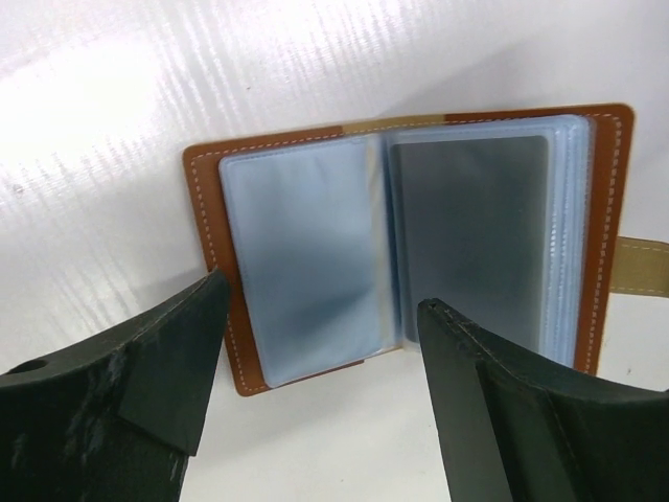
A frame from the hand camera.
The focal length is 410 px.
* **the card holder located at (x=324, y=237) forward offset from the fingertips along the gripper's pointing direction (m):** 0.027
